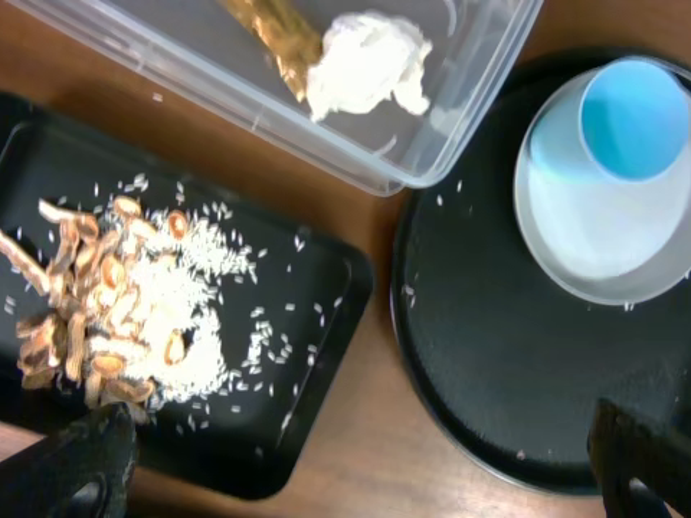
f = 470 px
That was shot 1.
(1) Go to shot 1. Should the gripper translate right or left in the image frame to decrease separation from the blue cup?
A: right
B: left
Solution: A: right
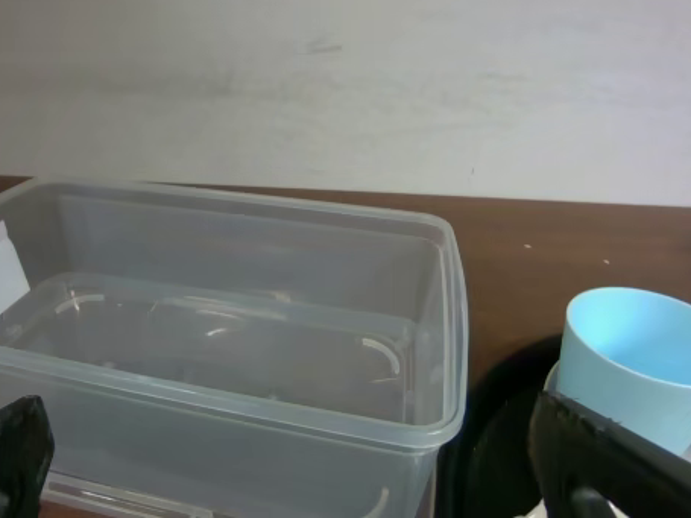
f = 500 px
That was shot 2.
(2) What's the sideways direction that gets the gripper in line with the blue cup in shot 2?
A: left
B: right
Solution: B: right
